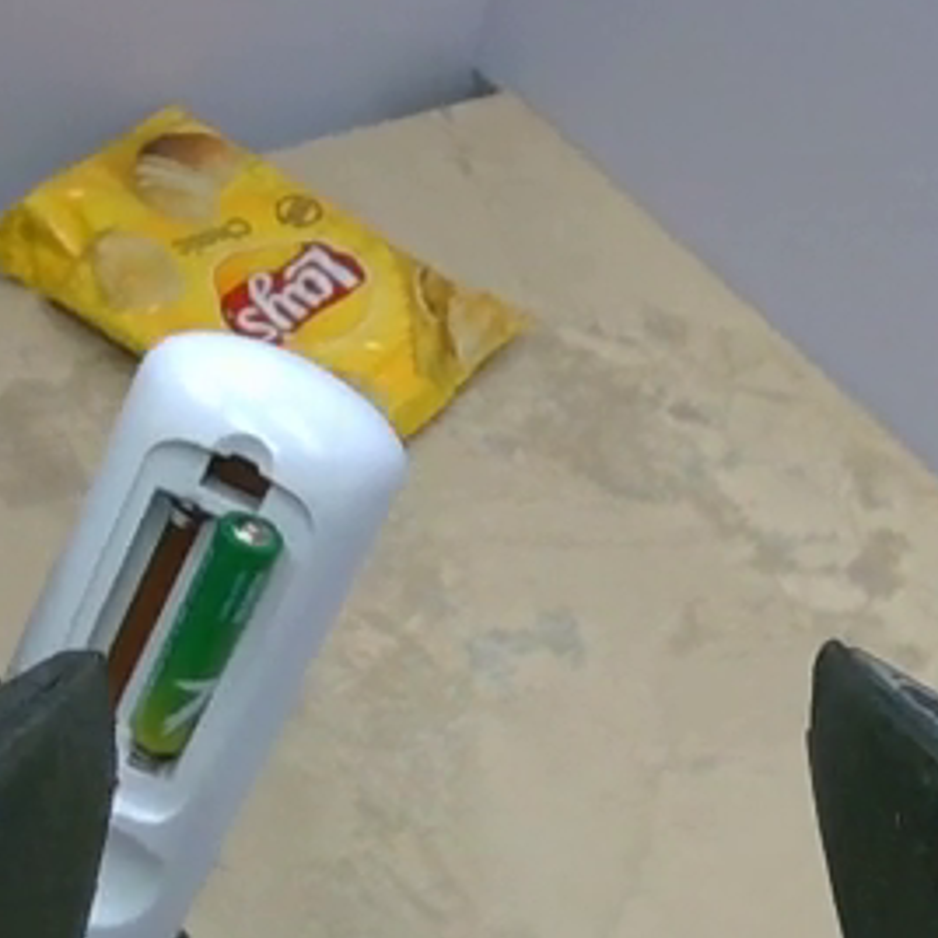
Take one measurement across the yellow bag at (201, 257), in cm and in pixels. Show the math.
Actual span ≈ 22.4 cm
Endpoints: (65, 175), (446, 404)
Span in the image = √((446 − 65)² + (404 − 175)²) = 445 px
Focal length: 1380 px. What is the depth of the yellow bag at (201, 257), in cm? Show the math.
Depth = focal length × actual span / span in the image = 1380 × 22.4 / 445 = 69.5 cm
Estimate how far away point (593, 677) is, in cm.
59.7
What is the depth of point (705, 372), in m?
0.74
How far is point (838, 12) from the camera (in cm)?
68.2
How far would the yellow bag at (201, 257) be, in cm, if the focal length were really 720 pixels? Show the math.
Depth = focal length × actual span / span in the image = 720 × 22.4 / 445 = 36.2 cm
